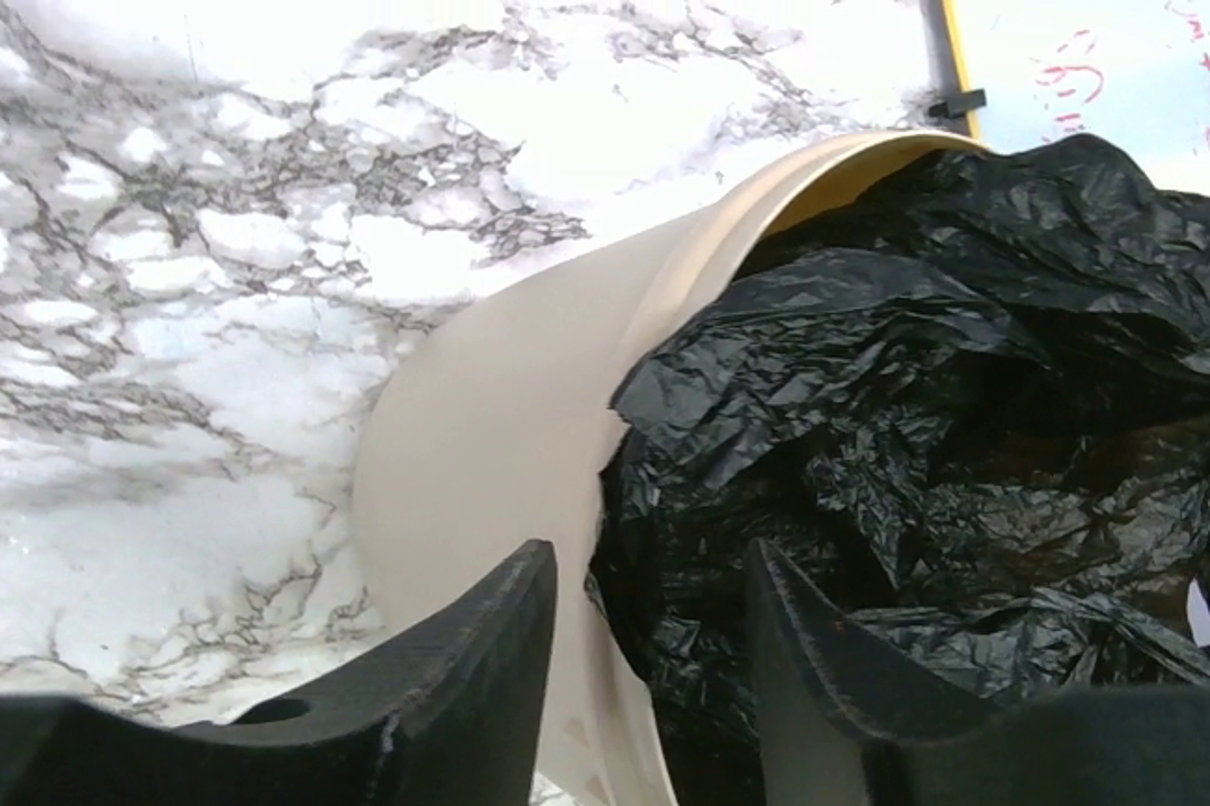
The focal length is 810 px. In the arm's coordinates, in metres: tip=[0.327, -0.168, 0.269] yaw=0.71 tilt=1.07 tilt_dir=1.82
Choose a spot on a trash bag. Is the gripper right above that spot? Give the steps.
Trash bag: pixel (996, 529)
Going straight down, the gripper lands at: (594, 551)
Offset right in the image: about 0.133 m
Offset up in the image: about 0.000 m
Image right, in the arm's axes = (cos(yaw), sin(yaw)) = (cos(0.71), sin(0.71)) = (0.758, 0.652)
Image up, in the arm's axes = (-sin(yaw), cos(yaw)) = (-0.652, 0.758)
Move = offset right * image right + offset up * image up = 0.133 * (0.758, 0.652) + 0.000 * (-0.652, 0.758) = (0.101, 0.087) m
New position = tip + move = (0.327, -0.168) + (0.101, 0.087) = (0.428, -0.081) m
Length of the move = sqrt(0.101^2 + 0.087^2) = 0.133 m
Lined up (within 0.02 m)? 0.133 >= 0.02, so no
